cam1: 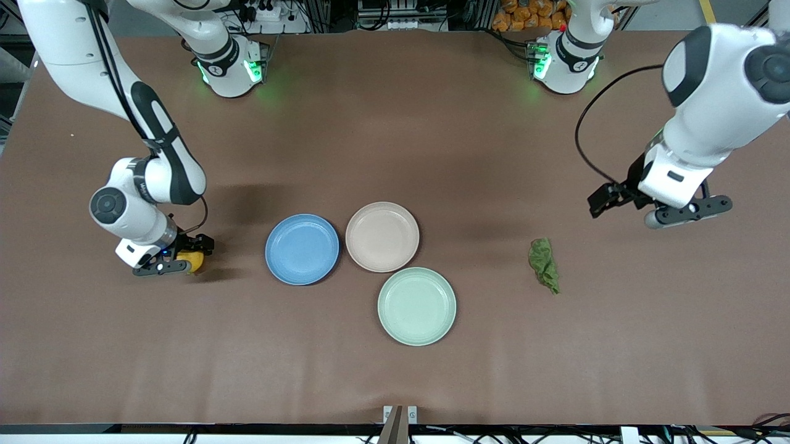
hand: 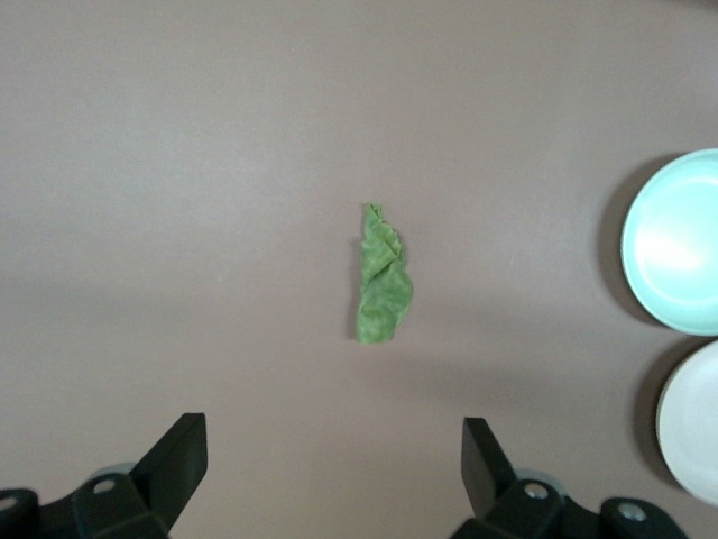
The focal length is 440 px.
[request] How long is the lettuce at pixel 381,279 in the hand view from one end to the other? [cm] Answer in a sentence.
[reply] Lengthwise, the lettuce at pixel 381,279 in the hand view comes in at around 12.7 centimetres.
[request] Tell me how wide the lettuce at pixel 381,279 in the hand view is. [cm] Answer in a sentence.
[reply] A grasp on the lettuce at pixel 381,279 in the hand view requires a jaw opening of about 5.4 centimetres.
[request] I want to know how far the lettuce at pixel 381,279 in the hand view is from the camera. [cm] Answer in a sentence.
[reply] The distance from the camera to the lettuce at pixel 381,279 in the hand view is 47.3 centimetres.
